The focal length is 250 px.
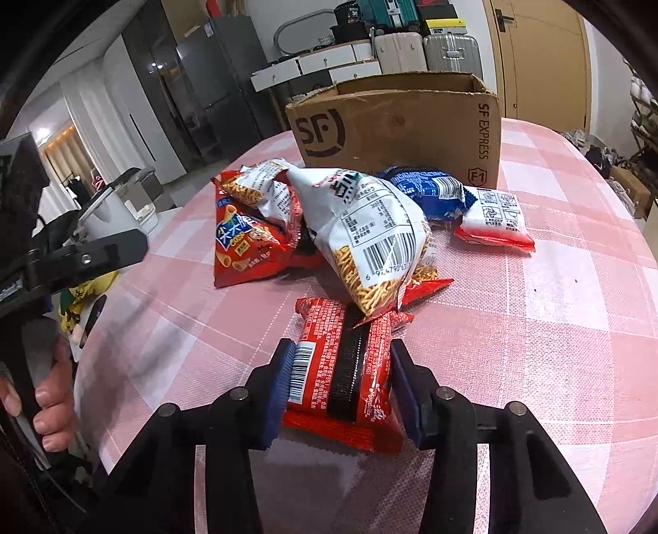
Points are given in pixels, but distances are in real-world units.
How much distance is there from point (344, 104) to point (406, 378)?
0.700 ft

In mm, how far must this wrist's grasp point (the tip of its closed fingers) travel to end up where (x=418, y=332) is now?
46

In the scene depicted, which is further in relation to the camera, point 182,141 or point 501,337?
point 182,141

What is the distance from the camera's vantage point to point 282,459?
11.1 cm

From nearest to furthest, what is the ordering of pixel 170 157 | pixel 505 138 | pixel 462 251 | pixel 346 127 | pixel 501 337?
pixel 501 337 < pixel 462 251 < pixel 346 127 < pixel 505 138 < pixel 170 157

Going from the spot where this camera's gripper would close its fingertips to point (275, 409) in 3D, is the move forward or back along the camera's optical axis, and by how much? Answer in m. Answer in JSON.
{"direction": "back", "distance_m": 0.051}

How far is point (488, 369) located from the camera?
116 millimetres

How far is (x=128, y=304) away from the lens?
26.9 centimetres

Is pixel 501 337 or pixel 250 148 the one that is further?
pixel 250 148

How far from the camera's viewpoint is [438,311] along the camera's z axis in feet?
0.48

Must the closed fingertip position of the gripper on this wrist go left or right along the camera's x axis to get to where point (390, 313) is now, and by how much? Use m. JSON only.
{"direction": "right", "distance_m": 0.023}

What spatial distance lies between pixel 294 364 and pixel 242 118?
2.17 m

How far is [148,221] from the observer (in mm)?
634

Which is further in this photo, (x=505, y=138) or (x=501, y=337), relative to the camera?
(x=505, y=138)

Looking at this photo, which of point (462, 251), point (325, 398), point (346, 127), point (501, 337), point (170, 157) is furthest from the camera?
point (170, 157)

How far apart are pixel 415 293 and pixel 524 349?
7.6 cm

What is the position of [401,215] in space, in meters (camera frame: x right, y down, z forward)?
(0.025, -0.028, 0.100)

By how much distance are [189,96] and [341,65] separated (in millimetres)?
1461

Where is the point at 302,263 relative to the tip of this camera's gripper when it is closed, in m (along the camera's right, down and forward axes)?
(-0.029, -0.051, 0.056)

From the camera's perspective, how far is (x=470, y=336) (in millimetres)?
131

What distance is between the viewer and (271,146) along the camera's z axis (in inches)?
19.88

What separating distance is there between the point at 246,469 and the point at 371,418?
0.195 ft

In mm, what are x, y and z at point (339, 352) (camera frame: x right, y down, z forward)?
(-1, 31, 111)

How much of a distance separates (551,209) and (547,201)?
17 mm

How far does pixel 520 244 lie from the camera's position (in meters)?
0.14

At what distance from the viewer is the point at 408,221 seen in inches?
3.96

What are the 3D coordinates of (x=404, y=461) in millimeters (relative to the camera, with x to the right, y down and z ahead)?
(30, 86, 97)
